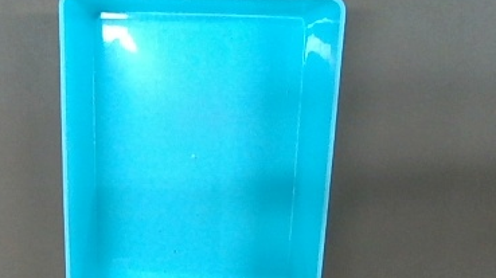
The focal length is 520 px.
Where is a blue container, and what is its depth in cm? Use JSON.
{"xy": [198, 164], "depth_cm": 56.9}
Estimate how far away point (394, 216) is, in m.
0.58
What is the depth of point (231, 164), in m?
0.57
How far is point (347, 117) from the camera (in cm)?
55.8
